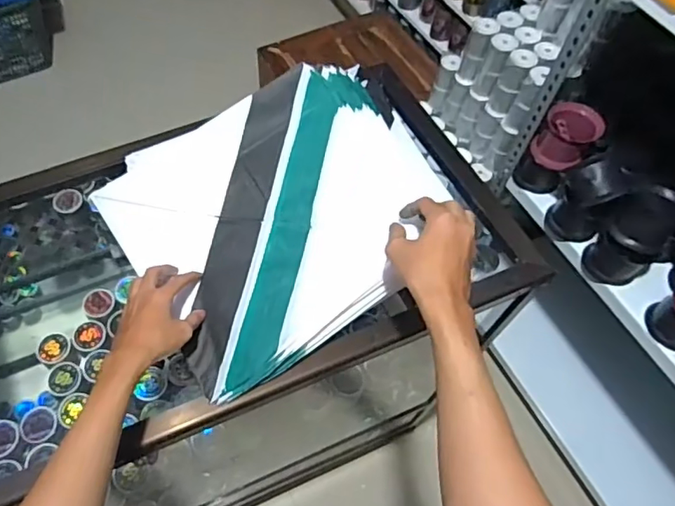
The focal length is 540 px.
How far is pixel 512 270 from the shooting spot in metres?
0.774

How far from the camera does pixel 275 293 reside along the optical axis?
25.57 inches

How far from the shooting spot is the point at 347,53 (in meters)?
1.789

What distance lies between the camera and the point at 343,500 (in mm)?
1411

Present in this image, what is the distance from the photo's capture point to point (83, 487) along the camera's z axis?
1.415ft

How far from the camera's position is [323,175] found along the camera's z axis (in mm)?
704

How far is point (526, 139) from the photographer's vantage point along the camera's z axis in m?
1.182

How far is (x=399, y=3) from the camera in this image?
1.979 metres

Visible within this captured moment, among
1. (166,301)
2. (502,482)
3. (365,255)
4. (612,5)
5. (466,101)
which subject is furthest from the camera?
(466,101)

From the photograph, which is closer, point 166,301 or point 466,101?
point 166,301

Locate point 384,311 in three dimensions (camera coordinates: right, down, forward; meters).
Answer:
(0.054, 0.072, 0.677)

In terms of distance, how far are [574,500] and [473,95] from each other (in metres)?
1.103

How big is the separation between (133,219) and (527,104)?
831 mm

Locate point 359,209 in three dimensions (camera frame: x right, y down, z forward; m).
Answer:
(0.024, -0.055, 0.697)

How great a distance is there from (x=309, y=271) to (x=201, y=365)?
171mm

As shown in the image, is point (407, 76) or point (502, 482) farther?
point (407, 76)

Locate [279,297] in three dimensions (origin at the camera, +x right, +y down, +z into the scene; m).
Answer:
(-0.072, 0.054, 0.645)

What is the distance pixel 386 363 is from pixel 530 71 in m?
0.657

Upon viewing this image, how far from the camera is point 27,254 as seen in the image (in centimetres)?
125.7

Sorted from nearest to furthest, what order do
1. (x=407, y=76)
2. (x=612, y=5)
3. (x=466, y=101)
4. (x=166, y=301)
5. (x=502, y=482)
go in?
1. (x=502, y=482)
2. (x=166, y=301)
3. (x=612, y=5)
4. (x=466, y=101)
5. (x=407, y=76)

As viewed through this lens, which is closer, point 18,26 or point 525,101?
point 525,101

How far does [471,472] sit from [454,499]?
0.024m

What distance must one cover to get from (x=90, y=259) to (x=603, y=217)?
1.147m
